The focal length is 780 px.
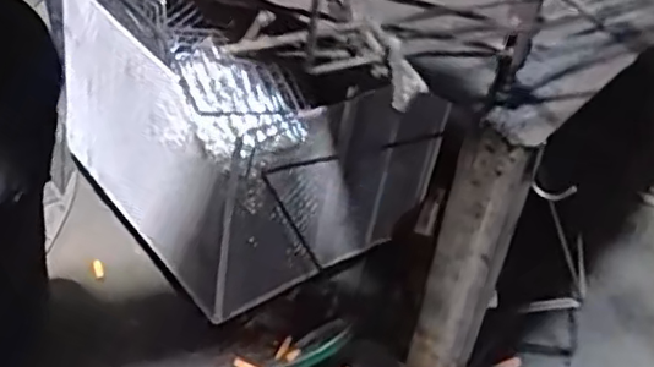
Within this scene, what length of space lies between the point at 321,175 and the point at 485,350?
0.852 ft

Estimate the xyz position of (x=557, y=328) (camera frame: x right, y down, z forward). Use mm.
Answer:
(249, 156, 871)

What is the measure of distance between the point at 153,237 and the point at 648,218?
619 millimetres

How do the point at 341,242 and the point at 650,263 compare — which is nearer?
the point at 341,242

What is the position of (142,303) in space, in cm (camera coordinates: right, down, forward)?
(-20.8, 13.5, 87.9)

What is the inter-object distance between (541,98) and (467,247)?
138 mm

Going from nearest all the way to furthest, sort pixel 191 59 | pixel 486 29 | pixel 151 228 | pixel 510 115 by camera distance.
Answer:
pixel 486 29
pixel 510 115
pixel 191 59
pixel 151 228

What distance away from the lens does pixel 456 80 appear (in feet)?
1.870

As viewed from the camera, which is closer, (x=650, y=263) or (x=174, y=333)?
(x=174, y=333)

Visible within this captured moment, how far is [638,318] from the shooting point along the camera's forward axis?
0.909 m

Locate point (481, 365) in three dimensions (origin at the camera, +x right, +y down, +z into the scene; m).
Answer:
(0.160, 0.188, 0.835)

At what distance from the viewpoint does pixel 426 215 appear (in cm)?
91.2

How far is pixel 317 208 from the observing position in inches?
31.20

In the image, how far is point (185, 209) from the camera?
31.27 inches

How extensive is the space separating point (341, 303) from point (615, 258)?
356 millimetres

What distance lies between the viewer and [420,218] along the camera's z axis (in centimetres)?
91.1

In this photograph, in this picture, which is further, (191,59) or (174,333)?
(174,333)

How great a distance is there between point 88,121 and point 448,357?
488 mm

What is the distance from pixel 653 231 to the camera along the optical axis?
98.8cm

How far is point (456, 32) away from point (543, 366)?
48.0 centimetres

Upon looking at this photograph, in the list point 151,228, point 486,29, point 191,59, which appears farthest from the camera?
point 151,228

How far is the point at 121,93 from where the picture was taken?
2.651 ft

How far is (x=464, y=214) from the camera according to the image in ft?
1.982
